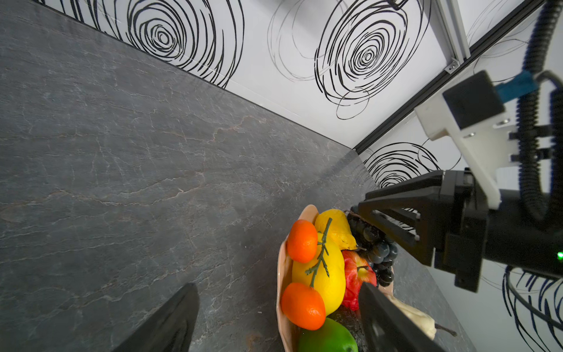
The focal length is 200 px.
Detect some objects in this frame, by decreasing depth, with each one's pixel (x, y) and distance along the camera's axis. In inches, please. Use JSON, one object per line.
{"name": "yellow lemon", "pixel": [339, 232], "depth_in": 10.3}
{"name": "red apple", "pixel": [358, 271], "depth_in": 10.0}
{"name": "yellow lemon", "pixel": [332, 288], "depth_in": 8.2}
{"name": "pink fruit bowl", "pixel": [289, 332], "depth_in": 7.3}

